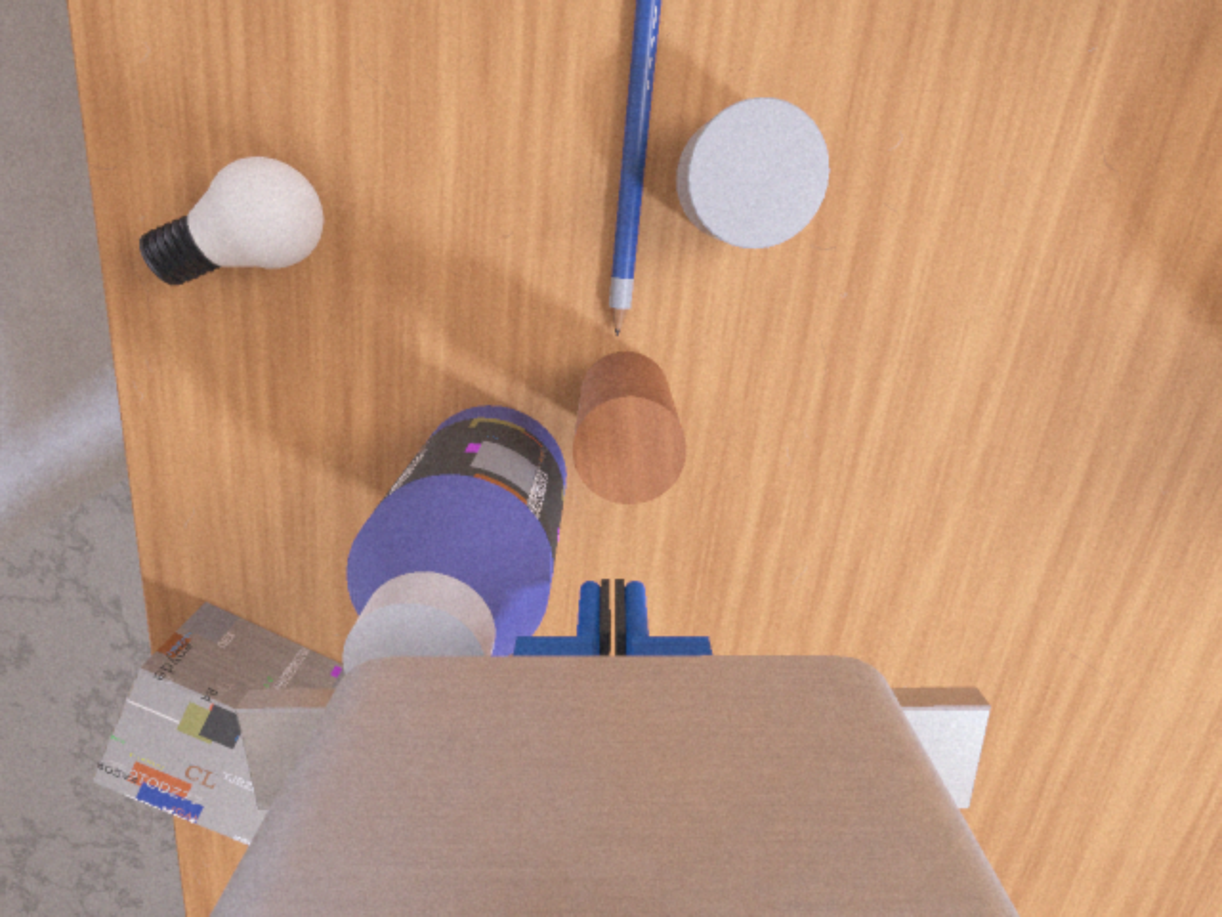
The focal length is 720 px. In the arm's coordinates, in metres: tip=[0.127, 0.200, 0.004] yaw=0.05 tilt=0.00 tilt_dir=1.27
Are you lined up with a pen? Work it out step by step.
Pen: at (634, 157)
Going straight down, the gripper lands at: (611, 472)
Error right in the picture ≈ 0.007 m
Error up in the picture ≈ 0.103 m
Picture right, in the arm's axes = (cos(yaw), sin(yaw)) = (cos(0.05), sin(0.05)) = (0.999, 0.050)
Picture up, in the arm's axes = (-sin(yaw), cos(yaw)) = (-0.050, 0.999)
Move = error right · picture right + error up · picture up = 0.007 · (0.999, 0.050) + 0.103 · (-0.050, 0.999) = (0.002, 0.103) m
Target = tip + move = (0.127, 0.200) + (0.002, 0.103) = (0.129, 0.303) m
Length of the move = √(0.002² + 0.103²) = 0.103 m
Lined up (within 0.02 m)? 0.103 ≥ 0.02, so no
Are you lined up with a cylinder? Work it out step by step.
Cylinder: at (627, 430)
Going straight down, the gripper lands at: (611, 472)
Error right in the picture ≈ 0.004 m
Error up in the picture ≈ 0.035 m
Picture right, in the arm's axes = (cos(yaw), sin(yaw)) = (cos(0.05), sin(0.05)) = (0.999, 0.050)
Picture up, in the arm's axes = (-sin(yaw), cos(yaw)) = (-0.050, 0.999)
Move = error right · picture right + error up · picture up = 0.004 · (0.999, 0.050) + 0.035 · (-0.050, 0.999) = (0.002, 0.035) m
Target = tip + move = (0.127, 0.200) + (0.002, 0.035) = (0.129, 0.235) m
Length of the move = √(0.002² + 0.035²) = 0.035 m
Lined up (within 0.02 m)? 0.035 ≥ 0.02, so no
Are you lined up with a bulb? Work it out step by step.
Bulb: at (239, 224)
Going straight down, the gripper lands at: (611, 472)
Error right in the picture ≈ -0.102 m
Error up in the picture ≈ 0.085 m
Picture right, in the arm's axes = (cos(yaw), sin(yaw)) = (cos(0.05), sin(0.05)) = (0.999, 0.050)
Picture up, in the arm's axes = (-sin(yaw), cos(yaw)) = (-0.050, 0.999)
Move = error right · picture right + error up · picture up = -0.102 · (0.999, 0.050) + 0.085 · (-0.050, 0.999) = (-0.106, 0.080) m
Target = tip + move = (0.127, 0.200) + (-0.106, 0.080) = (0.021, 0.280) m
Length of the move = √((-0.106)² + 0.080²) = 0.133 m
Lined up (within 0.02 m)? 0.133 ≥ 0.02, so no
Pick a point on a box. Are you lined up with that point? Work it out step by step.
Box: at (197, 723)
Going straight down, the gripper lands at: (611, 472)
Error right in the picture ≈ -0.138 m
Error up in the picture ≈ -0.072 m
Picture right, in the arm's axes = (cos(yaw), sin(yaw)) = (cos(0.05), sin(0.05)) = (0.999, 0.050)
Picture up, in the arm's axes = (-sin(yaw), cos(yaw)) = (-0.050, 0.999)
Move = error right · picture right + error up · picture up = -0.138 · (0.999, 0.050) + (-0.072) · (-0.050, 0.999) = (-0.134, -0.079) m
Target = tip + move = (0.127, 0.200) + (-0.134, -0.079) = (-0.007, 0.121) m
Length of the move = √((-0.134)² + (-0.079)²) = 0.156 m
Lined up (within 0.02 m)? 0.156 ≥ 0.02, so no
